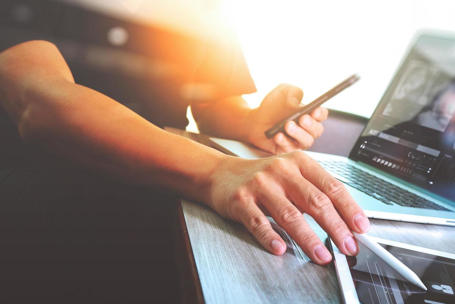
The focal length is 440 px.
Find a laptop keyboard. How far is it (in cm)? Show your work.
Location: (379, 187)
Edges: (318, 161), (452, 210)
Apparent size = √((452 - 318)² + (210 - 161)²) = 143 px
True size ≈ 19.5 cm
Depth = focal length × true size / apparent size = 440 × 19.5 / 143 = 60.0 cm
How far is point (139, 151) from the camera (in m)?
0.47
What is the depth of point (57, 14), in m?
0.77
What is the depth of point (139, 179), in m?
0.48
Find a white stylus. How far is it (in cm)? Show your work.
Location: (389, 259)
Edges: (353, 231), (427, 289)
Apparent size = √((427 - 353)² + (289 - 231)²) = 94 px
True size ≈ 7.5 cm
Depth = focal length × true size / apparent size = 440 × 7.5 / 94 = 35.1 cm
